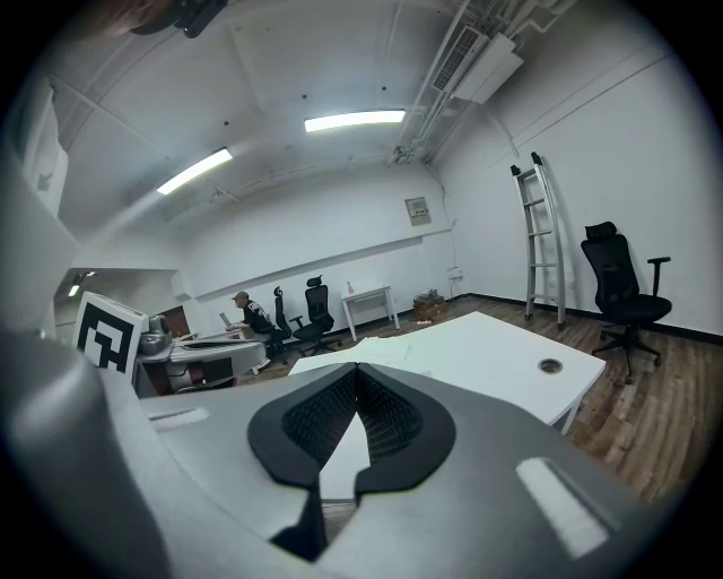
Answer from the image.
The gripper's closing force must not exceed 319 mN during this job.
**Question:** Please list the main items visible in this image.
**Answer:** Tables, office chairs, ladder, ceiling lights, seated person, printed marker, gripper

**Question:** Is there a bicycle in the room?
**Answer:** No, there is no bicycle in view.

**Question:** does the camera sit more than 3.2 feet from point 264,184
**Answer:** Yes.

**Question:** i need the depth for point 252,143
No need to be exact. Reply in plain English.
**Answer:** 5 feet or so.

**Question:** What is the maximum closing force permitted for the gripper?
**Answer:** 319 mN

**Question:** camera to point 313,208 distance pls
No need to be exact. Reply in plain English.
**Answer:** The depth is 9 feet.

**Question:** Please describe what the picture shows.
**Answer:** The picture shows a wide-angle view over a gripper into a white-walled room with a wooden floor, where a person sits at a desk among office furniture.

